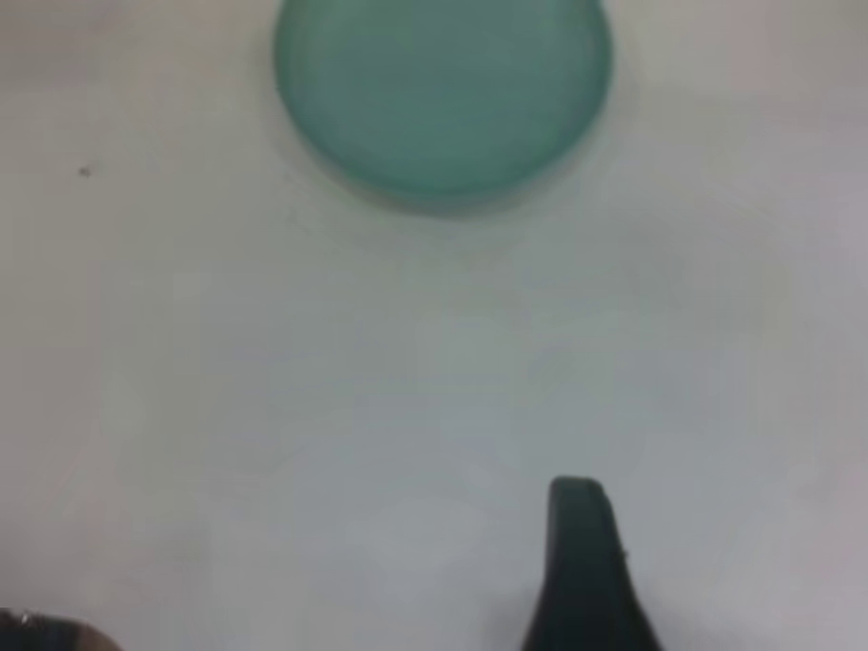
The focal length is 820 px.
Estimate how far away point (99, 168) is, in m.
0.498
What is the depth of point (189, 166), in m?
0.498
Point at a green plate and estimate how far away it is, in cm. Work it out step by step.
Pixel: (429, 98)
Opposite edges: (282, 99), (604, 99)
Span in pixels = 604 - 282 = 322 px
True span ≈ 19.1 cm
Depth = focal length · true span / span in pixels = 820 · 19.1 / 322 = 48.6 cm
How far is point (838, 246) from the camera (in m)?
0.473
